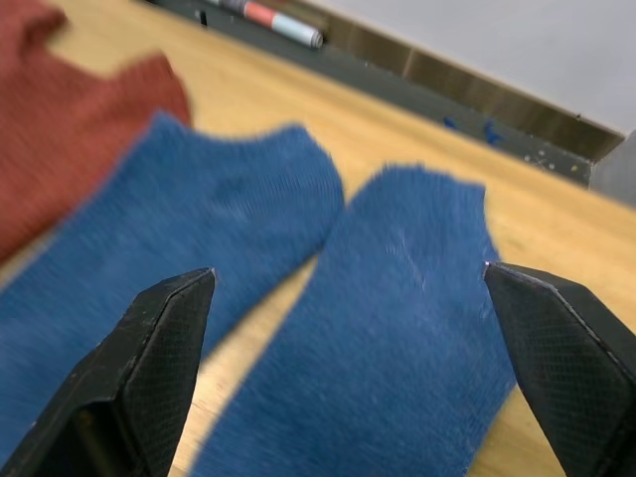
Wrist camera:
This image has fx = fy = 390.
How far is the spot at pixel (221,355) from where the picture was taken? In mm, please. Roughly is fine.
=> The spot at pixel (221,355) lies at roughly 147mm from the camera.
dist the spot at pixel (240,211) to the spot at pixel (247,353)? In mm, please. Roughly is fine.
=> The real-world distance between the spot at pixel (240,211) and the spot at pixel (247,353) is approximately 61mm.
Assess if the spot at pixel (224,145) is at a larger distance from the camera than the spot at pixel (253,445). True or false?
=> True.
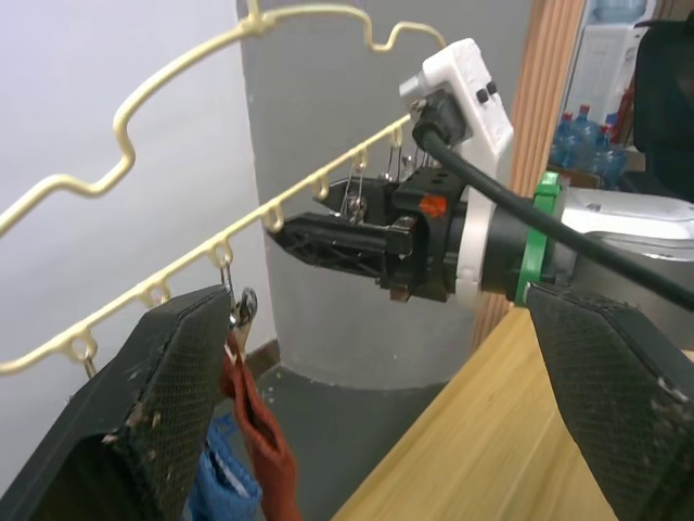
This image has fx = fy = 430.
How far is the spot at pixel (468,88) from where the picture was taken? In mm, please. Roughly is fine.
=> The spot at pixel (468,88) lies at roughly 167mm from the camera.
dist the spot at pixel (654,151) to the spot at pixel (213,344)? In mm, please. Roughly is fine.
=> The real-world distance between the spot at pixel (654,151) and the spot at pixel (213,344) is approximately 1204mm.
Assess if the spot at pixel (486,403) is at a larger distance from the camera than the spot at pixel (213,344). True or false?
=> True.
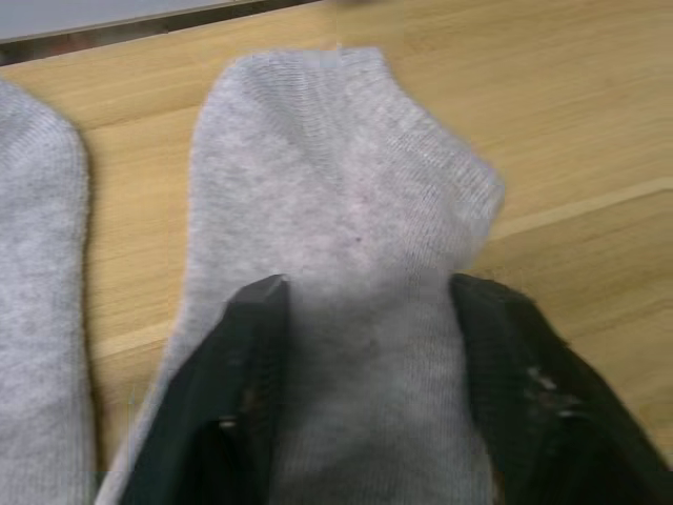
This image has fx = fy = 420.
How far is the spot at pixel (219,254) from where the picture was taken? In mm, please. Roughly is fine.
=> The spot at pixel (219,254) lies at roughly 100mm from the camera.
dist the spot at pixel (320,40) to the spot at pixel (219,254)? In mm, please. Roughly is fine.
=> The real-world distance between the spot at pixel (320,40) and the spot at pixel (219,254) is approximately 79mm.
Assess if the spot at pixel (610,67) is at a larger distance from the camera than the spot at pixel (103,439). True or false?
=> True.
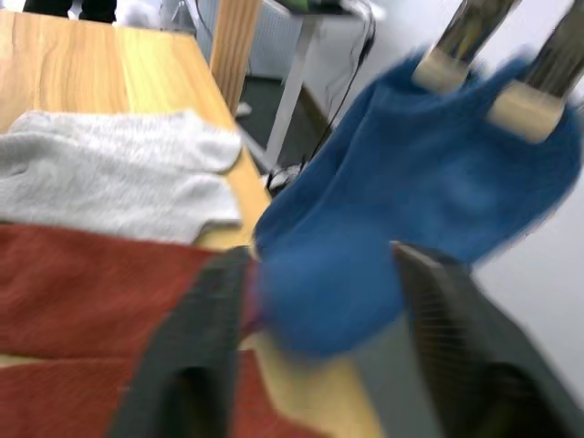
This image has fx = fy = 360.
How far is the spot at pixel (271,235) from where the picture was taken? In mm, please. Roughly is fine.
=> The spot at pixel (271,235) lies at roughly 228mm from the camera.
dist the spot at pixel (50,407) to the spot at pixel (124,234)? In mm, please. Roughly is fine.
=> The real-world distance between the spot at pixel (50,407) and the spot at pixel (124,234) is approximately 106mm.
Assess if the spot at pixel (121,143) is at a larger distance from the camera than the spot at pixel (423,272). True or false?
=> True.
